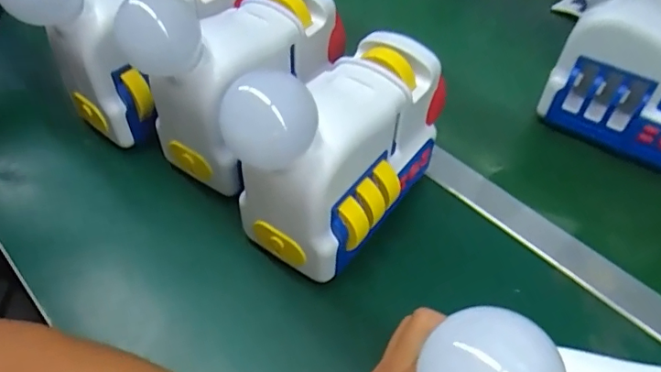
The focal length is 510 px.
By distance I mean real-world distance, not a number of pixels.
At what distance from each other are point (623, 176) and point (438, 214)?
21.7 centimetres

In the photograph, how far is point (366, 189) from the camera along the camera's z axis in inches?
15.96

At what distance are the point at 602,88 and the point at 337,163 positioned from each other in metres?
0.34

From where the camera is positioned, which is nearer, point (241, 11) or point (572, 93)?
point (241, 11)

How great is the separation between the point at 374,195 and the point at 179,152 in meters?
0.19

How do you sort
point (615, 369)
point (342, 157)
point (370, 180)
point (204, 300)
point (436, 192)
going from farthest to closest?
point (204, 300), point (436, 192), point (370, 180), point (342, 157), point (615, 369)

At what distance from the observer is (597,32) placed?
19.96 inches

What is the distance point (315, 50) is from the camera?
1.618ft

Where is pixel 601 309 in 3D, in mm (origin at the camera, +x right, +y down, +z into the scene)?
(238, 108, 450)

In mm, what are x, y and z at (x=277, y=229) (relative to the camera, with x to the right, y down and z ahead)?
(-42, 35, 412)

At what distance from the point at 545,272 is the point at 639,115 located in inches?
7.56

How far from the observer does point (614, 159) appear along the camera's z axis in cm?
55.9

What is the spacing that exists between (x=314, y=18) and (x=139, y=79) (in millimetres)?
174

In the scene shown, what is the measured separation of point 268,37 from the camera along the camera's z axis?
448 mm

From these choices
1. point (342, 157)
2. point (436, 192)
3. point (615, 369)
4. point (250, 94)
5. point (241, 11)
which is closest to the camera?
point (615, 369)

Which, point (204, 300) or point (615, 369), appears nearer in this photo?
point (615, 369)

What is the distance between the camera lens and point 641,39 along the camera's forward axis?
1.640 ft

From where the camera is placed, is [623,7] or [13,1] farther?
[623,7]

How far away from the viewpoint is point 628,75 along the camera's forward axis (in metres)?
0.52

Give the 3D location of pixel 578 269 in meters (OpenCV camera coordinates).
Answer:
(0.224, 0.076, 0.462)

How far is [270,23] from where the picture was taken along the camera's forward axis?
46.0 centimetres

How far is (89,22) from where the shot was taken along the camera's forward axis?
44.1 cm

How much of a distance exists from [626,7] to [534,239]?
0.24 metres
